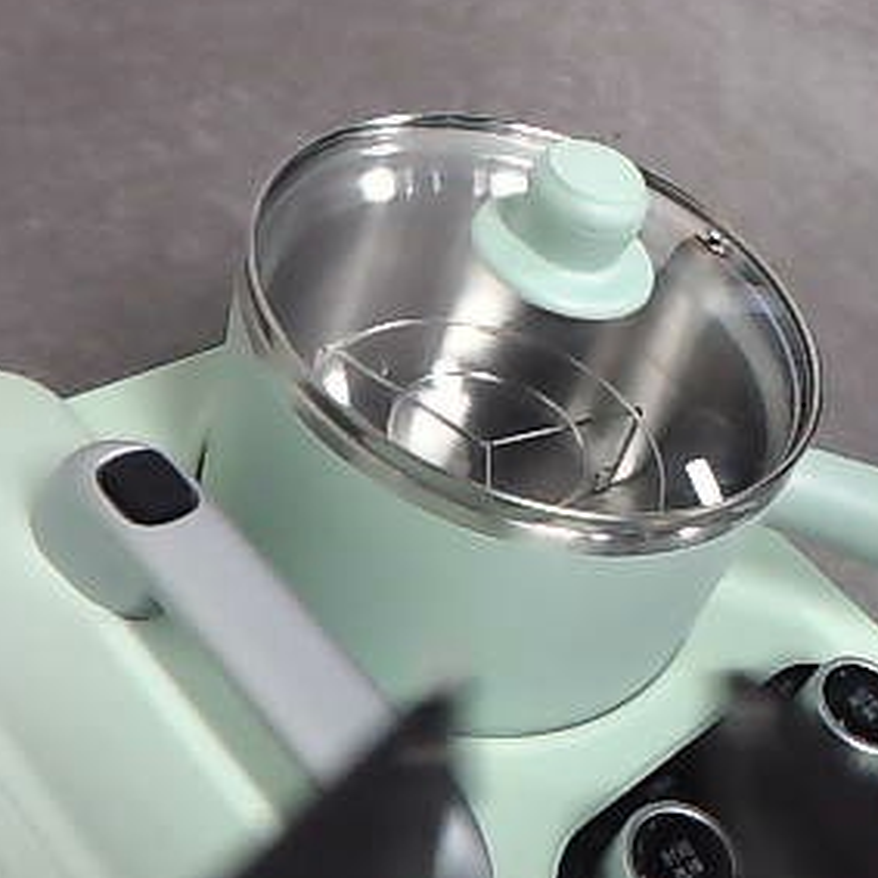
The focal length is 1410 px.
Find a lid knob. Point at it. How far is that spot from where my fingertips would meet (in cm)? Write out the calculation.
Where the fingertips would meet: at (605, 718), depth ≈ 12.3 cm
Lid knob: at (559, 240), depth ≈ 34.3 cm
Ahead = object depth - fingertip depth = 34.3 - 12.3 = 22.0 cm
Right of the fingertips ≈ -0.9 cm
Down from the fingertips ≈ -6.4 cm
Total distance = √(ahead² + right² + down²) = √(22.0² + (-0.9)² + (-6.4)²) = 22.9 cm
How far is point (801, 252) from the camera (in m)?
0.71
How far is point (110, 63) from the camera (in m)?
0.64
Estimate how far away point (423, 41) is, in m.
0.74
